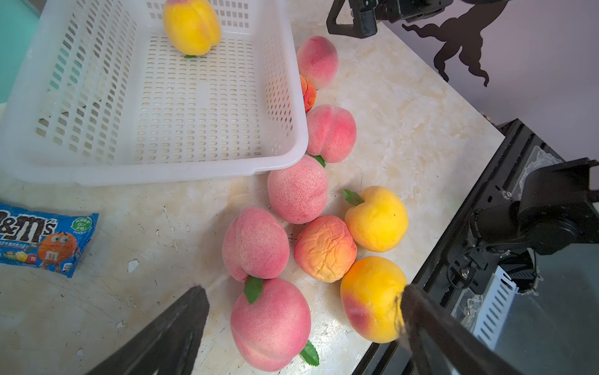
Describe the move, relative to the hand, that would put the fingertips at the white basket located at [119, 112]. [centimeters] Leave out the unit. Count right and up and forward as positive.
-24.7, 3.7, 22.9
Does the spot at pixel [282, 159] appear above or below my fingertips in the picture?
above
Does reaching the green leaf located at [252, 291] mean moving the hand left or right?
left
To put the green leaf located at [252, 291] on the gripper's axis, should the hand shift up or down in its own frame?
down
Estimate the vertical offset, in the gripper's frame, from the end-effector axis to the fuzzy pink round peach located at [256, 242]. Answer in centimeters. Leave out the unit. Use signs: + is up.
-5.9
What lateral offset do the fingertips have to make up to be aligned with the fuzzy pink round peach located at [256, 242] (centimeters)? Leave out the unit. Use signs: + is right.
-4.5
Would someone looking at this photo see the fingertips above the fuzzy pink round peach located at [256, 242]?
no
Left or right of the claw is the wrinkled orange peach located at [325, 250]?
right
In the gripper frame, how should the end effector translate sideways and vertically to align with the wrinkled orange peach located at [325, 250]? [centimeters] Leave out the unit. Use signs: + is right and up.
2.7, -8.1
